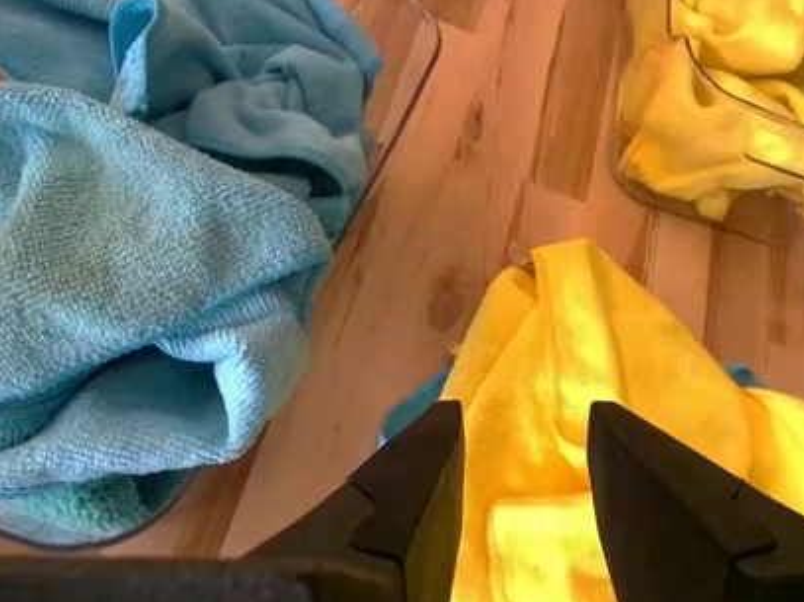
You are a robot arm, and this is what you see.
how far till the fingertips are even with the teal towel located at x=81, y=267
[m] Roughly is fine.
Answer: 0.08 metres
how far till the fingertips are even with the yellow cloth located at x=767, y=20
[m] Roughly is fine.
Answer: 0.29 metres
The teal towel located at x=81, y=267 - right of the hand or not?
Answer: no
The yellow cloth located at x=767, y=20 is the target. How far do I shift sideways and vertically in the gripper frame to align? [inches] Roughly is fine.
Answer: 6 inches right, 4 inches up
